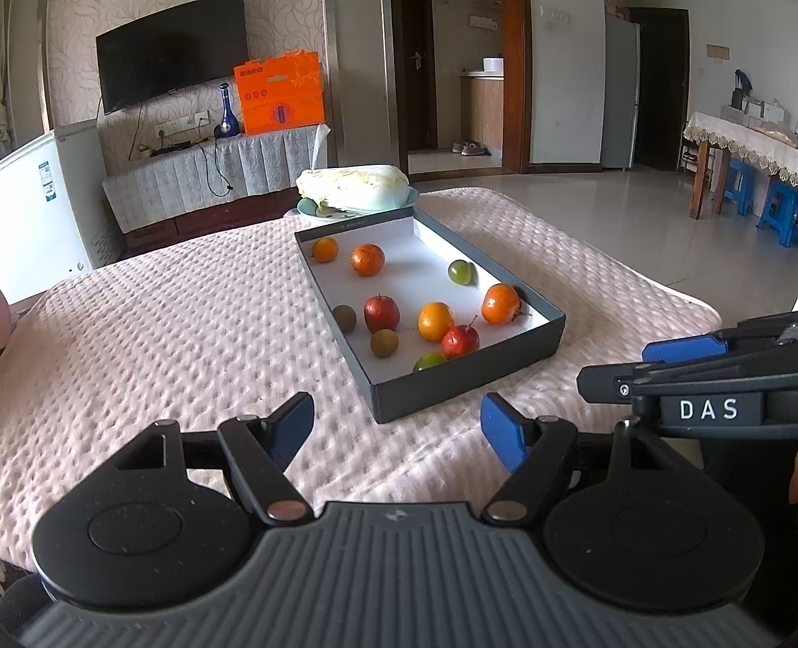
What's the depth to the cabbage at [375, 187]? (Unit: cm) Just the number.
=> 54.7
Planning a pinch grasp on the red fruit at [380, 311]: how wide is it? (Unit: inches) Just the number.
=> 1.3
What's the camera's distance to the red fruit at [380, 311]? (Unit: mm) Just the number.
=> 331
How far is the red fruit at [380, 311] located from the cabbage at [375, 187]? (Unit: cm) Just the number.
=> 28.9
